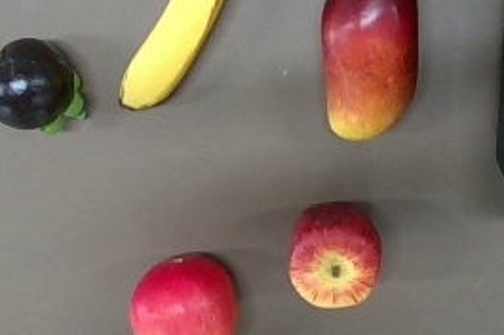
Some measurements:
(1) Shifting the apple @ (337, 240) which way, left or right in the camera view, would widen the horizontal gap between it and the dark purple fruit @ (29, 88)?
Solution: Right.
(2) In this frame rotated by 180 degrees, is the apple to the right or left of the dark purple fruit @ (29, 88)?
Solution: Left.
